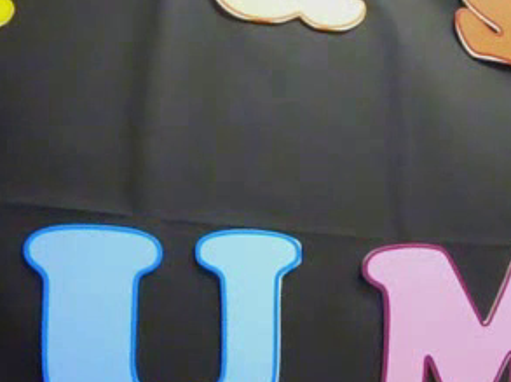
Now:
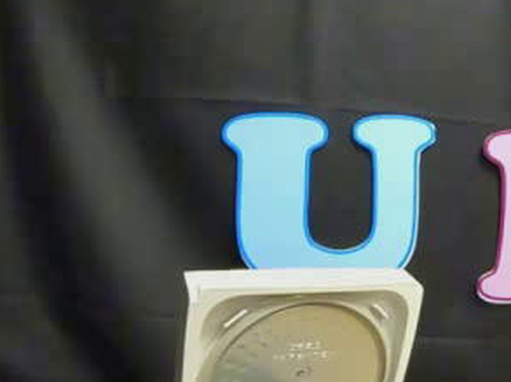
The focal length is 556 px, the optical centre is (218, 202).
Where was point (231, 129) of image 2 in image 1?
[35, 245]
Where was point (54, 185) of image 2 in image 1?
out of view
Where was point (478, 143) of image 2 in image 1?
[355, 263]
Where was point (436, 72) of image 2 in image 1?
[303, 171]
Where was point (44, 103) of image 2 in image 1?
out of view
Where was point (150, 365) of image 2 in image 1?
out of view
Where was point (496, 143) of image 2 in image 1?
[377, 262]
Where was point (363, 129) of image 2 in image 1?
[209, 248]
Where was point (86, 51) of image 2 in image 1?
out of view
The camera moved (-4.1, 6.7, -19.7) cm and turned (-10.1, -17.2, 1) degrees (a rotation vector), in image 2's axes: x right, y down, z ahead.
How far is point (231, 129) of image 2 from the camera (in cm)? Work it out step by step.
In image 1: (35, 245)
Lens distortion: too large to triangulate
Depth ≈ 85.8 cm
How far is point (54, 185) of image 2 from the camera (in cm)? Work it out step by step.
In image 1: out of view, so can't triangulate
Depth ≈ 89.1 cm
